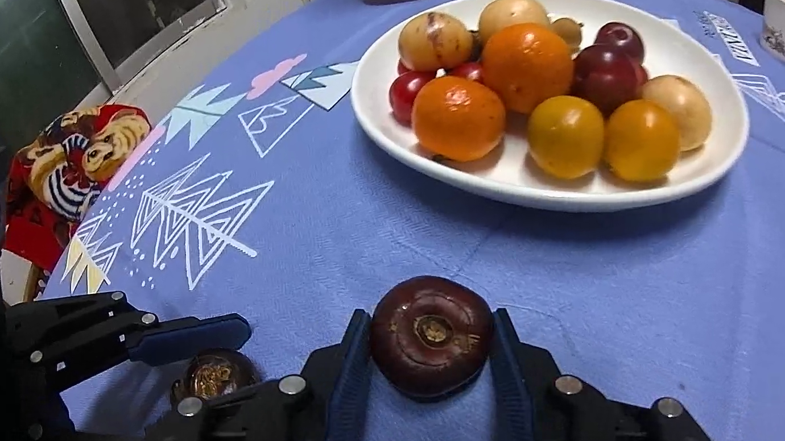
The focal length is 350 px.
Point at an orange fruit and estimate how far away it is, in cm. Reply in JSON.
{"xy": [457, 116], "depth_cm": 15.0}
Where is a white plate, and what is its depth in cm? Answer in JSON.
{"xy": [678, 57], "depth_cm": 19.0}
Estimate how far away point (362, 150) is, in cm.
21.3
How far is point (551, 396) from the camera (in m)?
0.074
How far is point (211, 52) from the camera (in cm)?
101.0
